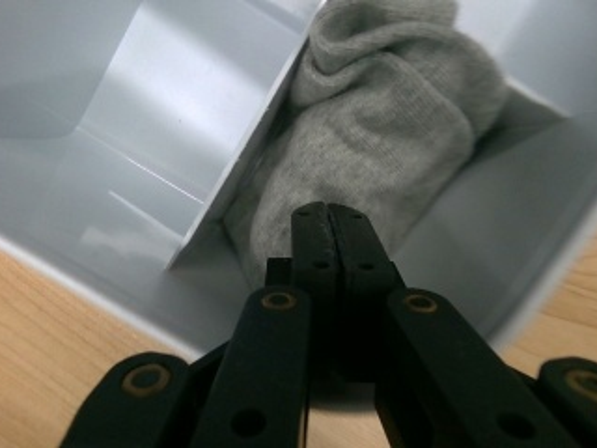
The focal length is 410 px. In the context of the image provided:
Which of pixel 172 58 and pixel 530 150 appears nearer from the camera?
pixel 530 150

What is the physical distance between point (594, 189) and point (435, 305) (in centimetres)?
3.6

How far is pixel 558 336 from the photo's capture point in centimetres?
15.7

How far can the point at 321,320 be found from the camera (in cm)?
7.6

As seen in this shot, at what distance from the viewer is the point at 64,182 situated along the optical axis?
107 millimetres

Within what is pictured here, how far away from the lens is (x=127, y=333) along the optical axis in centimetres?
15.6

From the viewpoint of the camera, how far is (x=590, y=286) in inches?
6.09

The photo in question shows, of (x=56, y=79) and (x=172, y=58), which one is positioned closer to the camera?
(x=56, y=79)

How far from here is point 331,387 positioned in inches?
3.08

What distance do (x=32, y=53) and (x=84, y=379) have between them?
121 millimetres

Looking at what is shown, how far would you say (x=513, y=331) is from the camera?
72mm

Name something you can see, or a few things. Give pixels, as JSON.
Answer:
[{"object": "rolled grey sock", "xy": [383, 140]}, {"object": "white divider wall", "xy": [247, 159]}]

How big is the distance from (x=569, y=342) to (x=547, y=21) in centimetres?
11.7

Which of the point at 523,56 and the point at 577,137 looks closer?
the point at 577,137

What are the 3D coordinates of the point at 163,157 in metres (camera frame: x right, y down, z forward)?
(-0.048, -0.024, 0.144)

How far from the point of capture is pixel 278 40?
0.139 meters

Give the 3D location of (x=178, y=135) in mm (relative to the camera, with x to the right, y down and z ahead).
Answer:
(-43, -31, 143)

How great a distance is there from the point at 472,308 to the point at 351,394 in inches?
1.12
